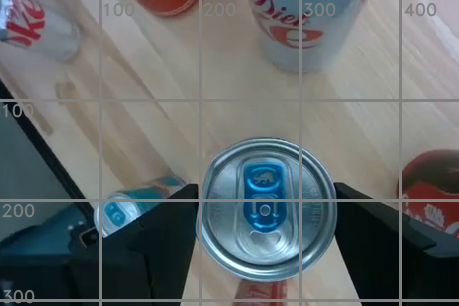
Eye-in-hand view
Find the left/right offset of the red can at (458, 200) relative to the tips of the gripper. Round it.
Right by 10cm.

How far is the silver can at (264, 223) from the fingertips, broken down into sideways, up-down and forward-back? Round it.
Left by 0cm, down by 0cm, back by 1cm.

